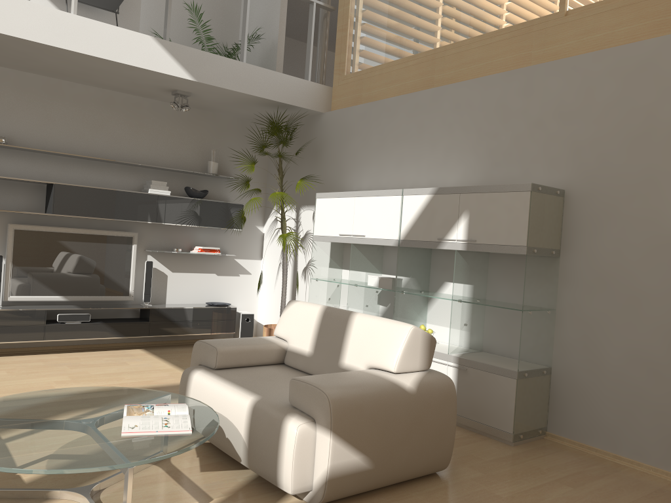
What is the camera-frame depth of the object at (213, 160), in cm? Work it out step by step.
Opposite edges: (214, 149), (212, 174)
Actual span across the line of sight ≈ 28.5 cm
Span in pixels = √((214 − 212)² + (174 − 149)²) = 25 px
Focal length ≈ 580 px
Depth = focal length × actual span / span in pixels = 580 × 28.5 / 25 = 661.2 cm
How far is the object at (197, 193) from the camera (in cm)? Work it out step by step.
Opposite edges: (184, 189), (208, 193)
Actual span across the line of sight ≈ 27.3 cm
Span in pixels = √((208 − 184)² + (193 − 189)²) = 24 px
Depth = focal length × actual span / span in pixels = 580 × 27.3 / 24 = 659.8 cm
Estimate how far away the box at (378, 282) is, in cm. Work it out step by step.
Opposite edges: (367, 281), (391, 282)
Actual span across the line of sight ≈ 22.2 cm
Span in pixels = √((391 − 367)² + (282 − 281)²) = 24 px
Depth = focal length × actual span / span in pixels = 580 × 22.2 / 24 = 536.5 cm
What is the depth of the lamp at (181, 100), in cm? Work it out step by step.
Opposite edges: (176, 91), (176, 111)
Actual span across the line of sight ≈ 19.9 cm
Span in pixels = 111 − 91 = 20 px
Depth = focal length × actual span / span in pixels = 580 × 19.9 / 20 = 577.1 cm
